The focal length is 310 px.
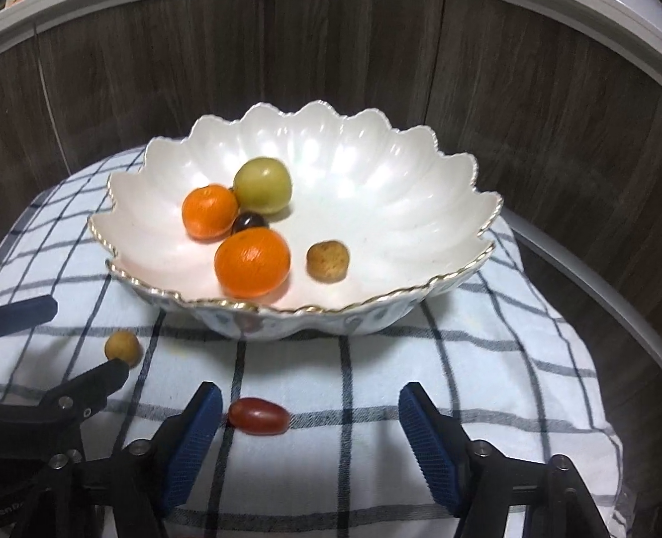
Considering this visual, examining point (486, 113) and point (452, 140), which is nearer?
point (486, 113)

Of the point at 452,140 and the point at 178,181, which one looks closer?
the point at 178,181

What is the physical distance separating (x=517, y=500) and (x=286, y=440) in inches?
4.39

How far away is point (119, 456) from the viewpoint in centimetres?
5.8

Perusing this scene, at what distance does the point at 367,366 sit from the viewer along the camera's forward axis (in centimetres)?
16.7

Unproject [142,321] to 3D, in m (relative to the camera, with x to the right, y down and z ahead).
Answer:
(-0.126, 0.033, 0.176)

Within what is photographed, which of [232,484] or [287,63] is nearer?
[232,484]

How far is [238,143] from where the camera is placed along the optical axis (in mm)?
290

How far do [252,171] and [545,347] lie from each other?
251 mm

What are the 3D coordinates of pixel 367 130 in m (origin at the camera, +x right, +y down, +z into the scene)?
(0.040, -0.144, 0.295)

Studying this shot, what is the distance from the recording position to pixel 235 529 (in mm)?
96

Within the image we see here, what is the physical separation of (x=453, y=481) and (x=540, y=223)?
449mm

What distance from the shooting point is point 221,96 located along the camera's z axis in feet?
1.770

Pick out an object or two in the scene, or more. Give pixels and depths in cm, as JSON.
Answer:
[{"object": "green fruit", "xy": [262, 186], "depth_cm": 22.1}, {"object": "blue-and-white checked cloth", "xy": [505, 382], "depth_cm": 15.7}, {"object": "white scalloped bowl", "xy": [381, 168], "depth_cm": 28.8}, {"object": "small brown fruit", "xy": [329, 261], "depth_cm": 19.0}, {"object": "red oval fruit", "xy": [259, 416], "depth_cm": 12.9}]

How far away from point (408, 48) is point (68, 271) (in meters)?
0.517

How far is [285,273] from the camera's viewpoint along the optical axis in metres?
0.176

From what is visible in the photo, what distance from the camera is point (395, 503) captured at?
0.111m

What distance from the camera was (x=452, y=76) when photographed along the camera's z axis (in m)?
0.356
